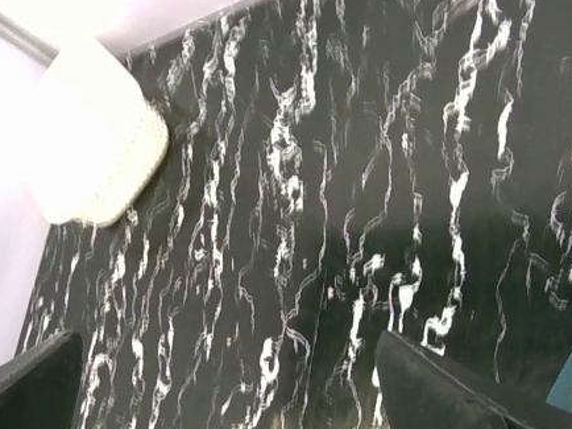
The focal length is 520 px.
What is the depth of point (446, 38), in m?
0.529
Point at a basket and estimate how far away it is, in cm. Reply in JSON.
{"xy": [104, 137], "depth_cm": 86.1}
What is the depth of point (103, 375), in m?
0.722
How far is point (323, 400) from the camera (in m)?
0.499
